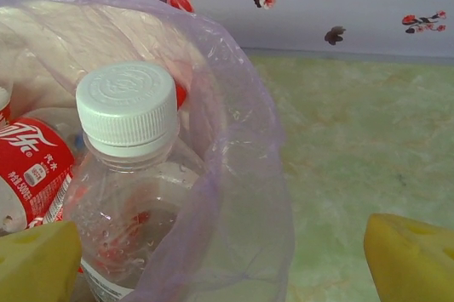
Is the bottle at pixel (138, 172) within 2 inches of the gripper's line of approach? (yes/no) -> Yes
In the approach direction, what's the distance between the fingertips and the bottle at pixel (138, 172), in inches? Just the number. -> 1.2
